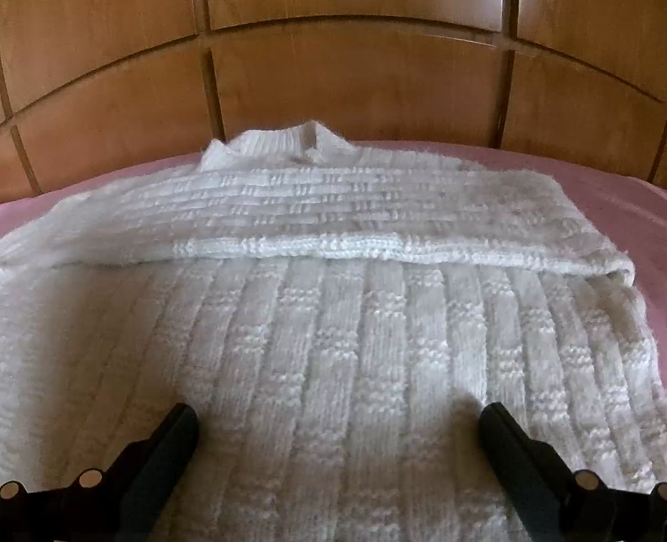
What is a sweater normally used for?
Keeping the upper body warm
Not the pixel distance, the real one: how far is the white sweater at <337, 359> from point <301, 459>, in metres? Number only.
0.043
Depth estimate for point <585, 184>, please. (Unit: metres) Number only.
0.350
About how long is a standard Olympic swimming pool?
50 meters
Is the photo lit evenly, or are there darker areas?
The lighting is soft and somewhat uneven, with shadows near the gripper fingers and on the left side.
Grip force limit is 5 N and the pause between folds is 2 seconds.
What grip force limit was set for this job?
5 N
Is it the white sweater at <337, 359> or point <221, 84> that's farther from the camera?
point <221, 84>
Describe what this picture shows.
A pale knitted garment, partly folded over, lies on a pink surface in front of a brown paneled backing, with two black gripper fingers at the bottom.
